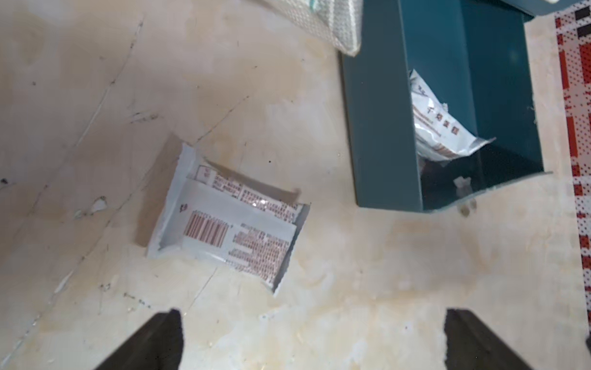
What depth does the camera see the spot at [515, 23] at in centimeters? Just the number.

28.4

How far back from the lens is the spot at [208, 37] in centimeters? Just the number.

18.9

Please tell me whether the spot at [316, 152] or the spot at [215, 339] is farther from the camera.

spot at [316, 152]

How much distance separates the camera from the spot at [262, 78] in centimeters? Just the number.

20.8

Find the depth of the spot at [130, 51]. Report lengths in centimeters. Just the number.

16.7

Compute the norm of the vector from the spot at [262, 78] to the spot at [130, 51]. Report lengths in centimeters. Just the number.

7.6

